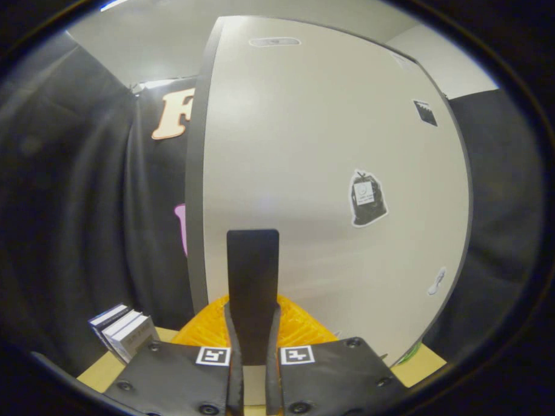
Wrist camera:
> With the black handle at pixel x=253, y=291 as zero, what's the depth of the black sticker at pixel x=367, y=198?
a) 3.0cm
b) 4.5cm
b
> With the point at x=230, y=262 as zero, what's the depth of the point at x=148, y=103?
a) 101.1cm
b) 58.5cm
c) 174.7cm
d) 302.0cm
b
